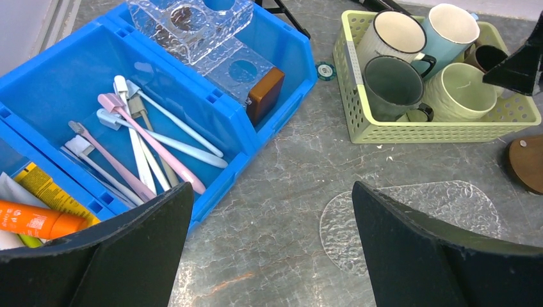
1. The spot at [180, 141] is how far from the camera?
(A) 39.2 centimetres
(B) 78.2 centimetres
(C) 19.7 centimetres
A
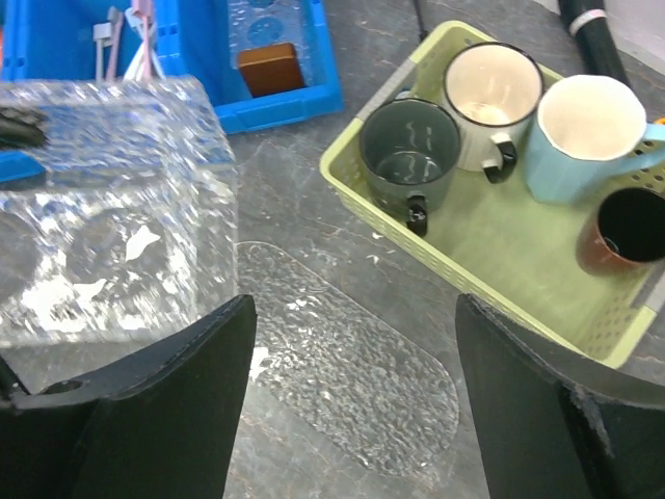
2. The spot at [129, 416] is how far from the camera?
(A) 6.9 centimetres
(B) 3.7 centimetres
A
